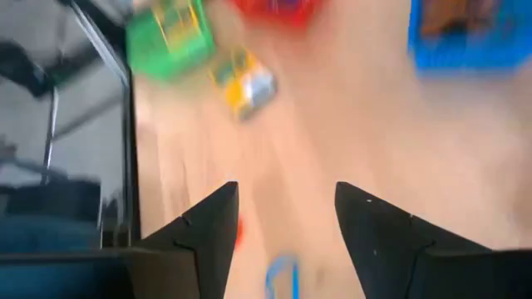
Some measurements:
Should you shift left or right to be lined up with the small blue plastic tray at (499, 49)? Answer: right
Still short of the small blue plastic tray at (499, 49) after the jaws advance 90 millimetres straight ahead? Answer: yes
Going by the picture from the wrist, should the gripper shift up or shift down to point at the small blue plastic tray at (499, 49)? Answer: up
